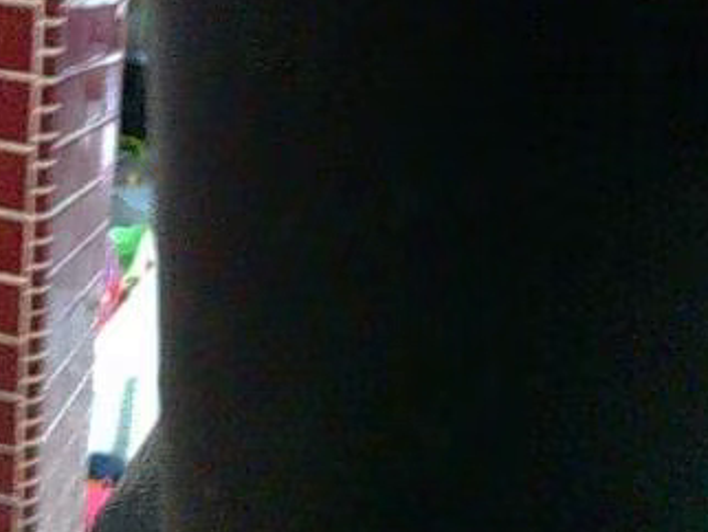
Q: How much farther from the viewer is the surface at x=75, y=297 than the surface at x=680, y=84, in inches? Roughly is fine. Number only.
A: 23
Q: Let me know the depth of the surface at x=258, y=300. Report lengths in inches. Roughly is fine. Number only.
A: 3
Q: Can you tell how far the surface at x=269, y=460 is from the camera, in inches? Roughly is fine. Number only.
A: 3
